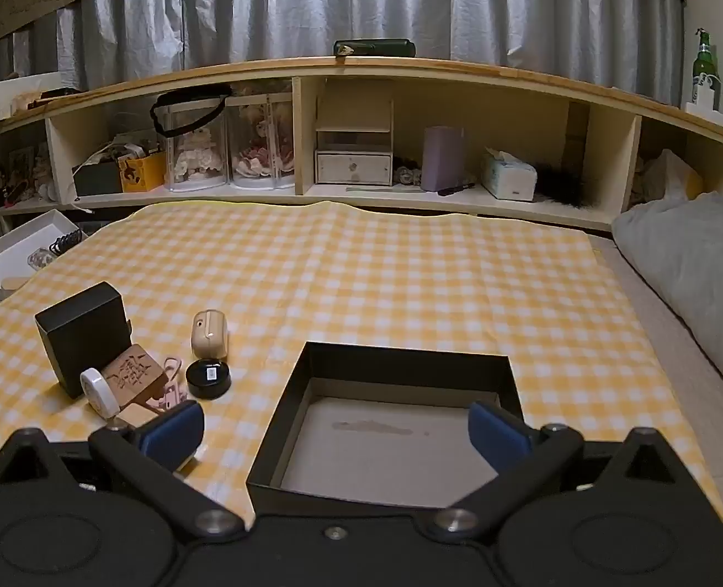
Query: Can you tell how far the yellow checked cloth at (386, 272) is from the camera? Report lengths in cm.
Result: ~62.9 cm.
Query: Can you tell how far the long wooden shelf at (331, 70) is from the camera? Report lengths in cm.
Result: ~68.8 cm.
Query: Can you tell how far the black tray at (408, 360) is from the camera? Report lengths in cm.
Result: ~38.4 cm.
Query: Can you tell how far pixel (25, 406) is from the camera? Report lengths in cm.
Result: ~34.3 cm.
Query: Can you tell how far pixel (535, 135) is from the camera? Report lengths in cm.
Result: ~92.8 cm.
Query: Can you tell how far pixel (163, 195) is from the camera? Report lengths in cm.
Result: ~86.9 cm.
